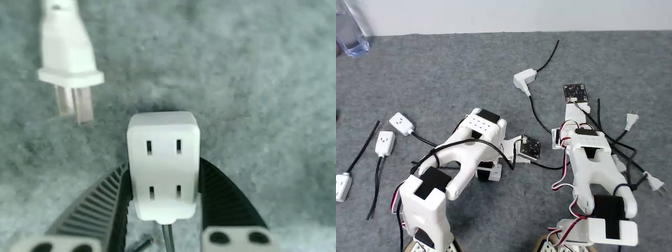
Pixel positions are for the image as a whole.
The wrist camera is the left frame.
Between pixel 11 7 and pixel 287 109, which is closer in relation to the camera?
pixel 11 7

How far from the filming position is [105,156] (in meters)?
0.121

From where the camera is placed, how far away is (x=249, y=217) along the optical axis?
3.24 inches

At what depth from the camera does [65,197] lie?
0.127 metres

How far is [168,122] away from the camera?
3.91 inches

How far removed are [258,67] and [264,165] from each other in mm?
60

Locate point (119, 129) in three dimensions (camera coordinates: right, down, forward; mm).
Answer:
(-23, 2, 117)

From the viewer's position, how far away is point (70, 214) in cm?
8.2

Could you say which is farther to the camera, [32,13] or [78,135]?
[78,135]

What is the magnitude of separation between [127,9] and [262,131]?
0.092 metres

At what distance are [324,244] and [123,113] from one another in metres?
0.196

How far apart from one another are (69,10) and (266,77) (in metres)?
0.092

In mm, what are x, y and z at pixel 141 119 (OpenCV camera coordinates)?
(-11, -3, 102)

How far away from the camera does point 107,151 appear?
0.121 metres

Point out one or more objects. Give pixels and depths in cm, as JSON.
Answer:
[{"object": "white outlet socket block", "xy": [164, 142], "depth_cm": 9.8}, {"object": "white two-prong plug", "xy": [68, 58], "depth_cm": 7.9}, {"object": "grey felt-covered bench", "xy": [262, 78], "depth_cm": 11.8}]

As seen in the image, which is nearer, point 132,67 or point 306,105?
point 132,67

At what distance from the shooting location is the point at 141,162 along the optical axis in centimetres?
10.2

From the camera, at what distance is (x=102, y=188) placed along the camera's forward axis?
0.312ft
